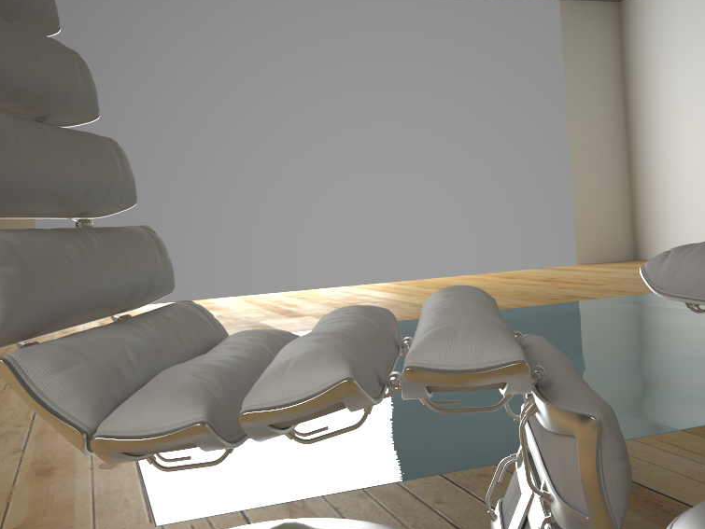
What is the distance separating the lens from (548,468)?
0.94 meters

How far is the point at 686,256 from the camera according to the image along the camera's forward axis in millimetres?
1236

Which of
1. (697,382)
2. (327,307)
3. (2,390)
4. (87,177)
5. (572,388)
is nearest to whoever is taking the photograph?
(572,388)

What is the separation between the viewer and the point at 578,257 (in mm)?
7542

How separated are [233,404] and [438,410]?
0.74 ft

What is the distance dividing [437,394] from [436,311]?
1475 millimetres

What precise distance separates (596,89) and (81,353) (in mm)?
7343

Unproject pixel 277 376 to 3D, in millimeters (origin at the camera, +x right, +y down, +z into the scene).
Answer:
(-75, 112, 843)

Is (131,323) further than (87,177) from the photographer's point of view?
No

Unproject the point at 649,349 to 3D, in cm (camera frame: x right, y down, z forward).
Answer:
(103, 29, 284)

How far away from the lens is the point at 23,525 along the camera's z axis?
1525 mm

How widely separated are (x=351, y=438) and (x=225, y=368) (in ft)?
3.34

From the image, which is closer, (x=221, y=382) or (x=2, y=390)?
(x=221, y=382)

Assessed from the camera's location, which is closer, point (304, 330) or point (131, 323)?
point (131, 323)

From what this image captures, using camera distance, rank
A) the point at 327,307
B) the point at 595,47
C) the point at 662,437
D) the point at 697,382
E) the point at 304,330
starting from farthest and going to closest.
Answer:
the point at 595,47, the point at 327,307, the point at 304,330, the point at 697,382, the point at 662,437

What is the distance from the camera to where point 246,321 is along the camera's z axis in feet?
15.4

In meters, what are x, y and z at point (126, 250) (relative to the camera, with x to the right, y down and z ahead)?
(-0.32, -0.02, 1.18)

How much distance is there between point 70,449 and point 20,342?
3.77ft

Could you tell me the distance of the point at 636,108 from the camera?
7.53 m

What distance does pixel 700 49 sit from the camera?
6675 millimetres

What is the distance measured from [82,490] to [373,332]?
3.00 ft

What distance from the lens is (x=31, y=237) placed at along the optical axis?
3.13ft

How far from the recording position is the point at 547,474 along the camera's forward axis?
94 centimetres
